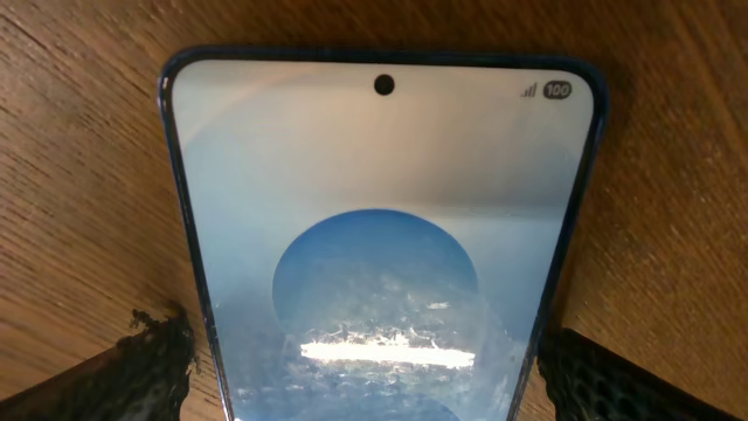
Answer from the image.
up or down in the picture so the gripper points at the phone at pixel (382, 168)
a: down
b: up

b

